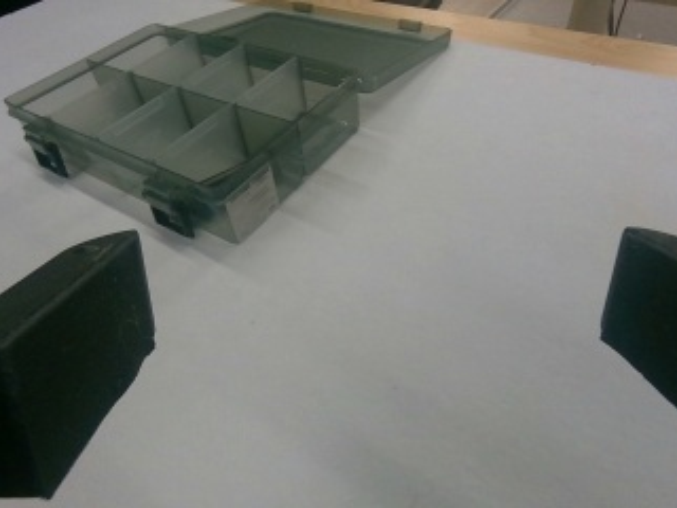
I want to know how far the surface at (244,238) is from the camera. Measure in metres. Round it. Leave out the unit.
0.25
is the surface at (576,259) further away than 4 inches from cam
Yes.
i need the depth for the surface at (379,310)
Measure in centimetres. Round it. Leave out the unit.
21
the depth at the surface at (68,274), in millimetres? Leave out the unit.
69
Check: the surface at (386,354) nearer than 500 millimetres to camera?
Yes.
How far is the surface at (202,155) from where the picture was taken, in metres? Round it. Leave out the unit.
0.26
